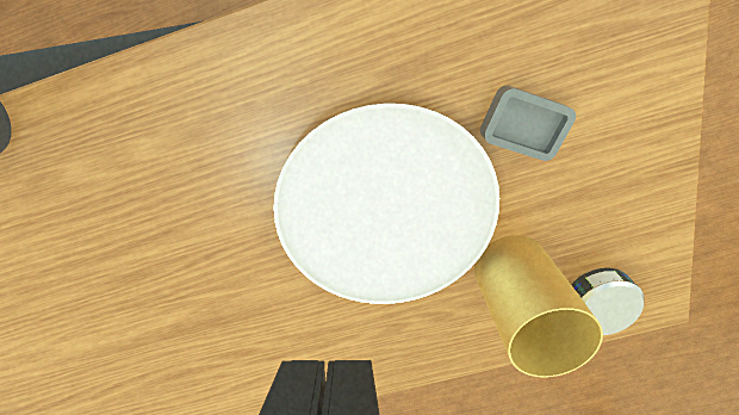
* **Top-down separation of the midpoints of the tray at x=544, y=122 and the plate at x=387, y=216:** 17 cm
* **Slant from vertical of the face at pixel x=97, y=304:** 90 deg
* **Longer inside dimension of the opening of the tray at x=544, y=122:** 6 cm
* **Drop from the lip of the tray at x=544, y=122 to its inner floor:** 1 cm
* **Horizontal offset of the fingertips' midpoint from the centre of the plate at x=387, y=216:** 13 cm
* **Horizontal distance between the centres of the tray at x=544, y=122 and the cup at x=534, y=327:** 18 cm
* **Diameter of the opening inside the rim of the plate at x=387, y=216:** 23 cm
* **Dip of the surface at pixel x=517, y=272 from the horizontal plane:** 90 deg
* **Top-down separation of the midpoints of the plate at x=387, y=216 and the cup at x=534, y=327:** 17 cm
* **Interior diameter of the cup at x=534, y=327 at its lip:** 9 cm
